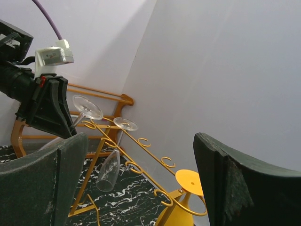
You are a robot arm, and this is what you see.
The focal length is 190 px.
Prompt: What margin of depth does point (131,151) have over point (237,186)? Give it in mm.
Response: I'd say 921 mm.

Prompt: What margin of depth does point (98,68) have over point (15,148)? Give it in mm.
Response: I'd say 195 mm.

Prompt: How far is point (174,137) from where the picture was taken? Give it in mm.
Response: About 864 mm from the camera.

